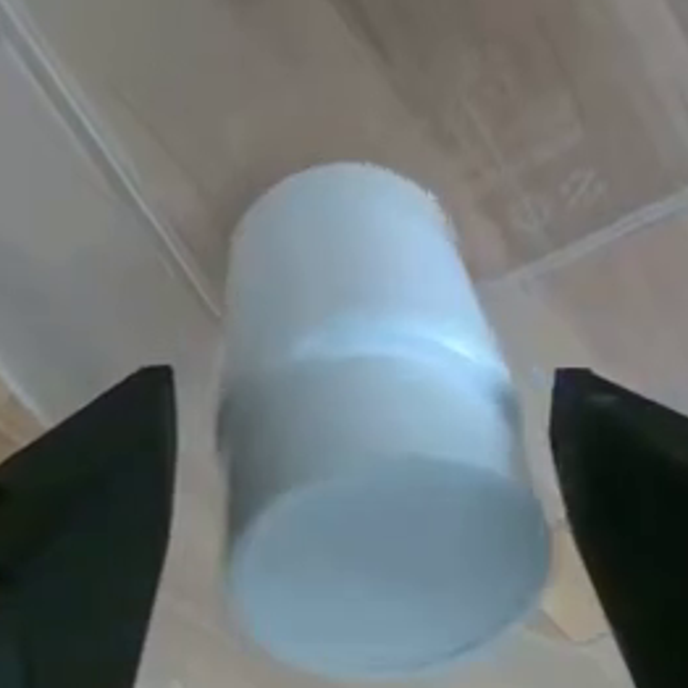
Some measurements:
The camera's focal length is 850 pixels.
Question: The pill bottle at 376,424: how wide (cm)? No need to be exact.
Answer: ~4 cm.

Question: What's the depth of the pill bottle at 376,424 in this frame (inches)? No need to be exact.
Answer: ~4 in.

